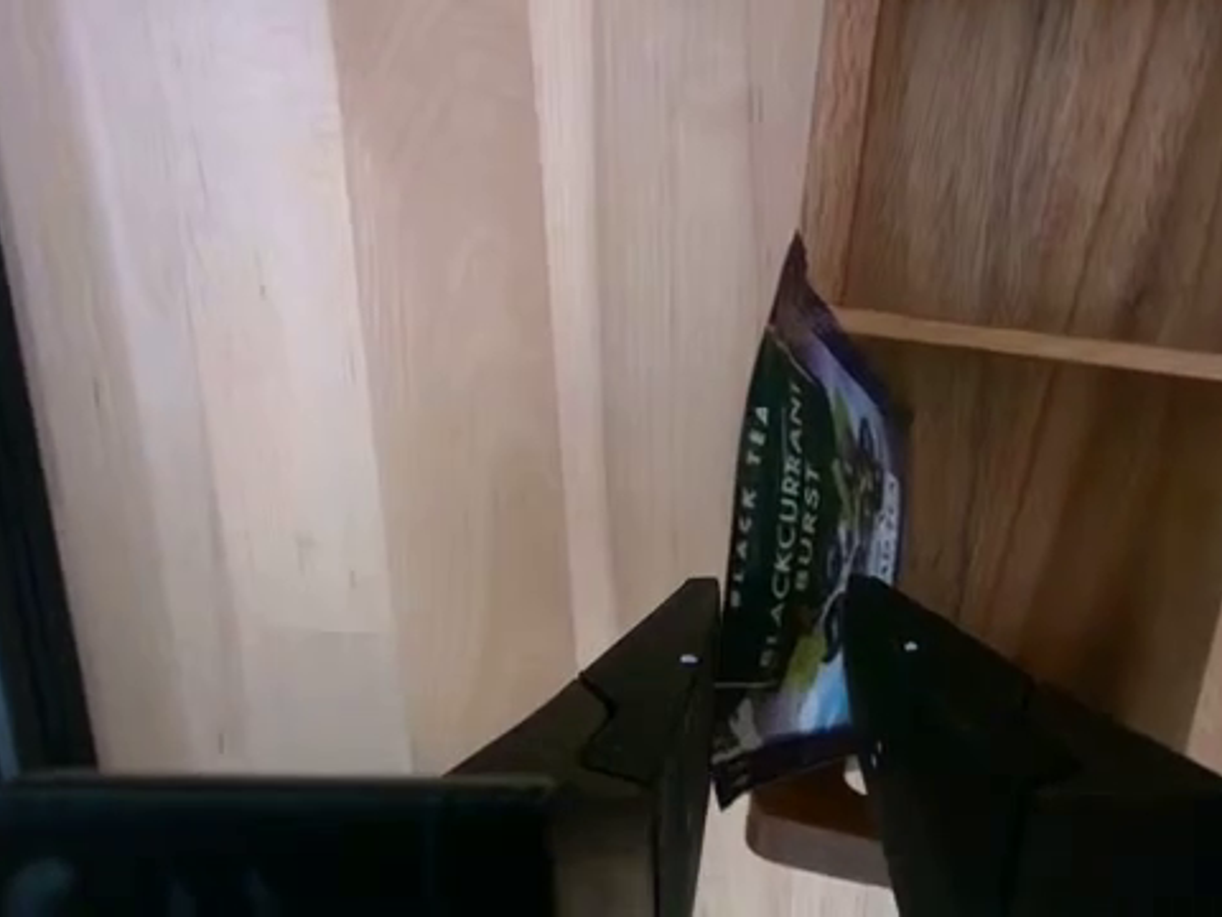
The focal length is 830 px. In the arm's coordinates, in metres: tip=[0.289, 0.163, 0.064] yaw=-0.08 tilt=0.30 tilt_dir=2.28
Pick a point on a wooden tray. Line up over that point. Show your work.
Wooden tray: at (1098, 166)
Spot straight below the gripper: (788, 611)
Gap right in the picture ≈ 0.050 m
Gap up in the picture ≈ 0.068 m
Picture right, in the arm's axes = (cos(yaw), sin(yaw)) = (cos(-0.08), sin(-0.08)) = (0.997, -0.080)
Picture up, in the arm's axes = (-sin(yaw), cos(yaw)) = (0.080, 0.997)
Move = gap right × picture right + gap up × picture up = 0.050 × (0.997, -0.080) + 0.068 × (0.080, 0.997) = (0.055, 0.064) m
Goal = tip + move = (0.289, 0.163) + (0.055, 0.064) = (0.344, 0.227) m
Distance to move = √(0.055² + 0.064²) = 0.084 m
Already lined up (within 0.02 m)? 0.084 ≥ 0.02, so no
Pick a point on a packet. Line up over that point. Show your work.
Packet: at (821, 436)
Spot straight below the gripper: (788, 611)
Gap right in the picture ≈ 0.004 m
Gap up in the picture ≈ 0.023 m
Picture right, in the arm's axes = (cos(yaw), sin(yaw)) = (cos(-0.08), sin(-0.08)) = (0.997, -0.080)
Picture up, in the arm's axes = (-sin(yaw), cos(yaw)) = (0.080, 0.997)
Move = gap right × picture right + gap up × picture up = 0.004 × (0.997, -0.080) + 0.023 × (0.080, 0.997) = (0.006, 0.023) m
Goal = tip + move = (0.289, 0.163) + (0.006, 0.023) = (0.295, 0.186) m
Distance to move = √(0.006² + 0.023²) = 0.024 m
Already lined up (within 0.02 m)? 0.024 ≥ 0.02, so no
